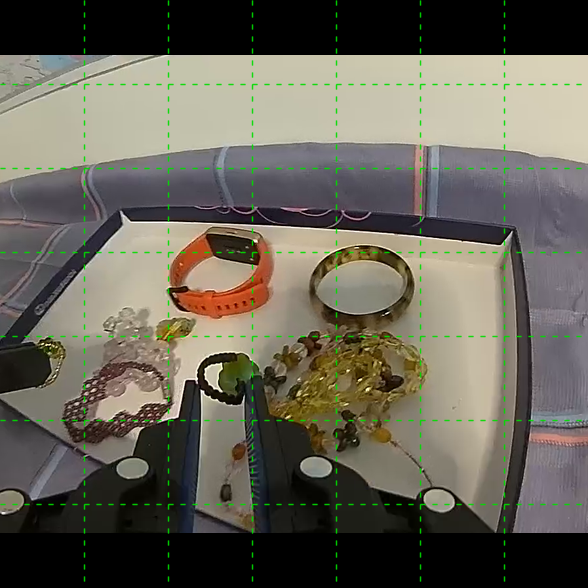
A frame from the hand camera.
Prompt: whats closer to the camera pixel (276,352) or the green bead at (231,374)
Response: The green bead at (231,374).

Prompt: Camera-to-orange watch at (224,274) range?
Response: Approximately 26.4 centimetres.

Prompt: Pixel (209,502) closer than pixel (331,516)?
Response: No.

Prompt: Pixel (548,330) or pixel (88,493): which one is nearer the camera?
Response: Pixel (88,493).

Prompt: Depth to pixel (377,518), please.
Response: Approximately 6.6 centimetres.

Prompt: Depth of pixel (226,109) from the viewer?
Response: Approximately 30.9 centimetres.

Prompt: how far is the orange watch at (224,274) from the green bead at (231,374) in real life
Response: Approximately 14.1 centimetres.

